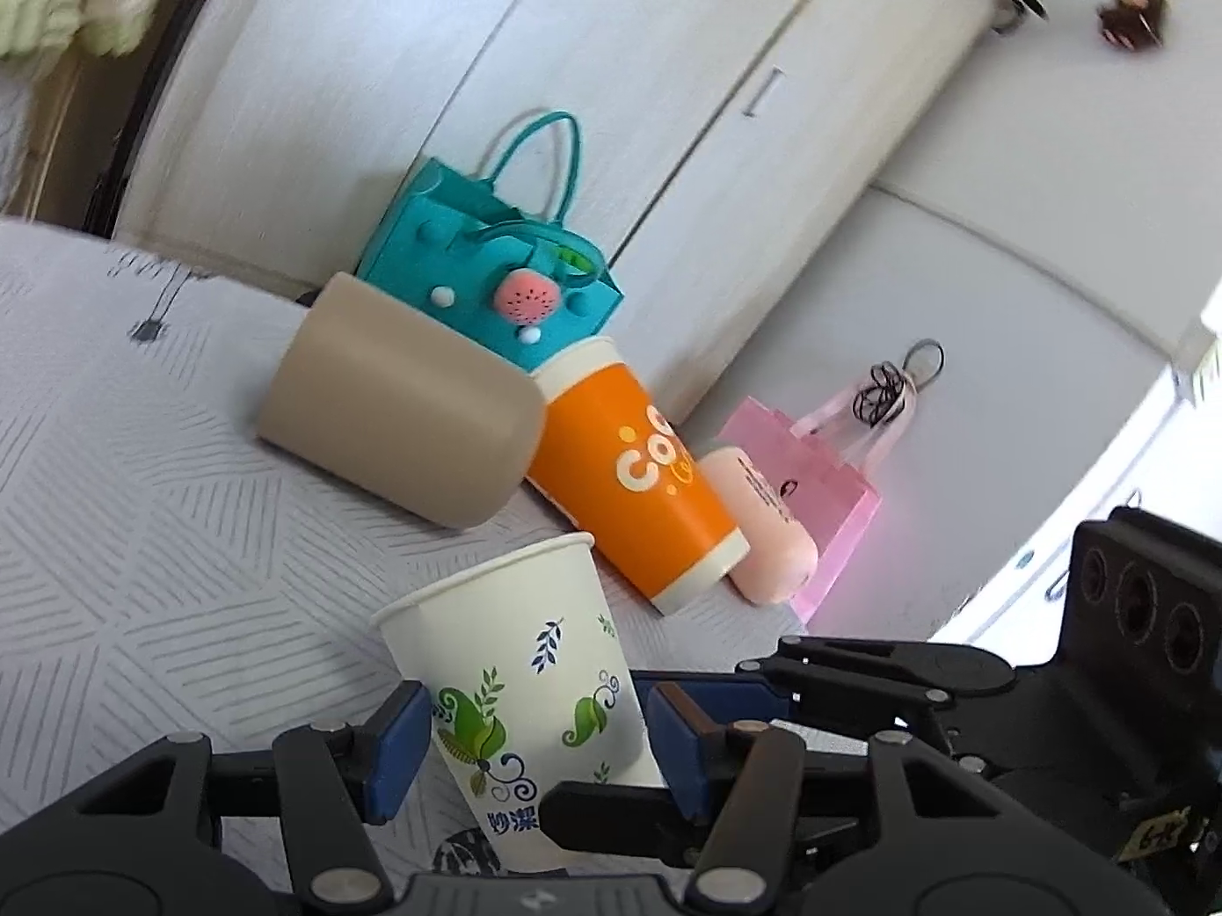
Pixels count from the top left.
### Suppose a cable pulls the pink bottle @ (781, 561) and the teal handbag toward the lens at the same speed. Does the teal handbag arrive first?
no

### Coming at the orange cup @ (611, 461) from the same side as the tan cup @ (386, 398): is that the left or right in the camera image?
left

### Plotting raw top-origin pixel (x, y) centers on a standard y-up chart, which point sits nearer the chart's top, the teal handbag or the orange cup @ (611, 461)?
the orange cup

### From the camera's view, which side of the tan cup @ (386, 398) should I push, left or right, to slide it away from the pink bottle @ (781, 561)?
right

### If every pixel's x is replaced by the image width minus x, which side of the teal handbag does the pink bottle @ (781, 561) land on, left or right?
left

